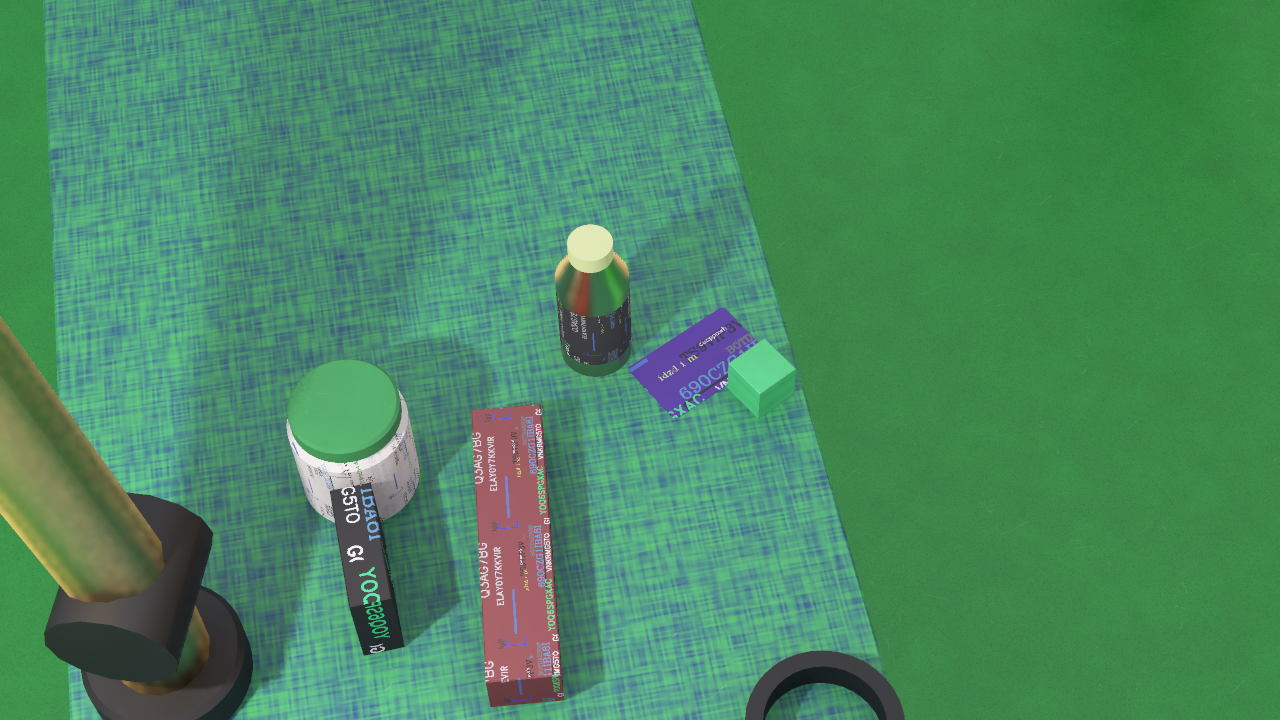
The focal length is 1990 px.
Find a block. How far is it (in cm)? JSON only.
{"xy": [761, 378], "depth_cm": 134.8}
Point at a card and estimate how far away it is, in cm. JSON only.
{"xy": [693, 362], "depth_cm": 139.4}
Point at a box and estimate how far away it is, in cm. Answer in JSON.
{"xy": [516, 557], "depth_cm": 126.8}
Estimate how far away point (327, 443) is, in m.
1.25
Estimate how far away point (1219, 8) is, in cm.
248.9
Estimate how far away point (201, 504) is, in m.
1.34
